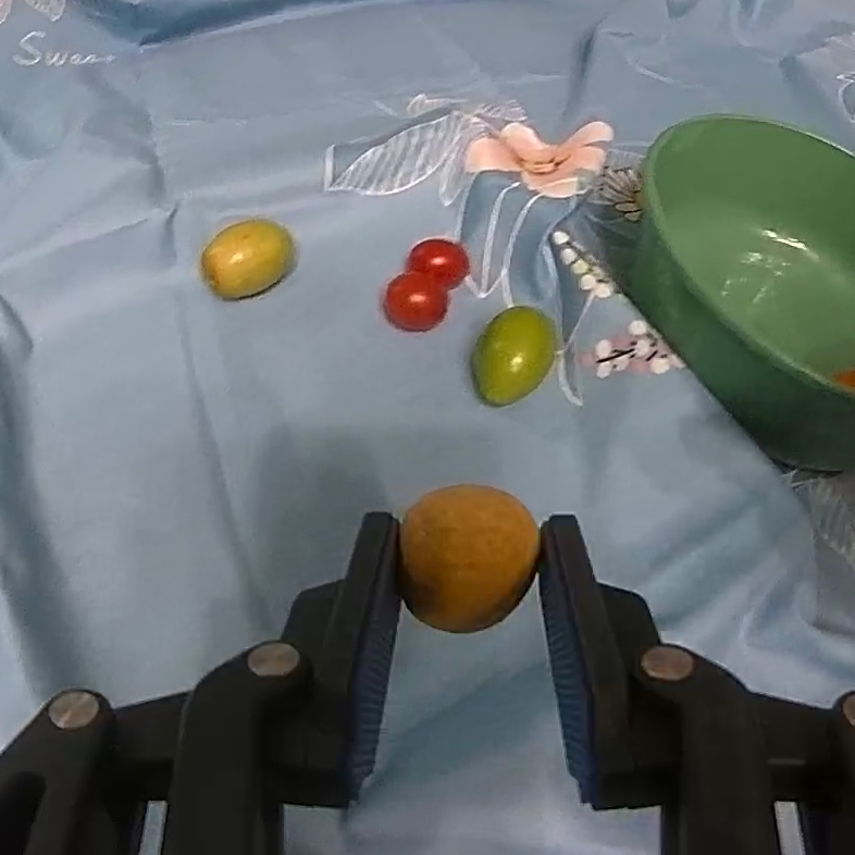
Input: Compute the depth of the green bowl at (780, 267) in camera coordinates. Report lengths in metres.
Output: around 0.375 m
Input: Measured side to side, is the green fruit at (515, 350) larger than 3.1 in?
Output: no
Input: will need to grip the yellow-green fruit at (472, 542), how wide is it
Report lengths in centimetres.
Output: around 2.3 cm
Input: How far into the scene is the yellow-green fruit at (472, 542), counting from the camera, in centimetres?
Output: around 10.7 cm
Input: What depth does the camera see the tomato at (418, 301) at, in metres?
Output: around 0.301 m
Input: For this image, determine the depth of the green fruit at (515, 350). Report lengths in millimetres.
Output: around 279 mm
